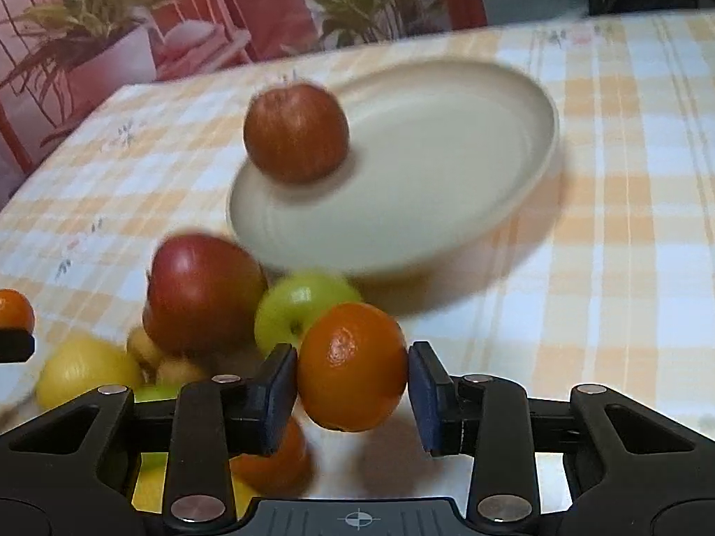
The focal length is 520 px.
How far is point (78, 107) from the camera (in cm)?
70.1
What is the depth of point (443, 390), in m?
0.104
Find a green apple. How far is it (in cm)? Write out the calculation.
Pixel: (297, 299)
Edges: (255, 337), (340, 276)
Size in the image = sqrt((340 - 255)^2 + (337 - 276)^2) = 105 px
Real size ≈ 4.3 cm
Depth = focal length * real size / size in the image = 520 * 4.3 / 105 = 21.3 cm
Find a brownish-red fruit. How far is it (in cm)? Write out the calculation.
Pixel: (297, 128)
Edges: (246, 149), (345, 119)
Size in the image = sqrt((345 - 246)^2 + (149 - 119)^2) = 103 px
Real size ≈ 6.3 cm
Depth = focal length * real size / size in the image = 520 * 6.3 / 103 = 31.8 cm
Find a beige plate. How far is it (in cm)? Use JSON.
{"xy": [452, 141], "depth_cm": 30.8}
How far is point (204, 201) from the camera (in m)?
0.370
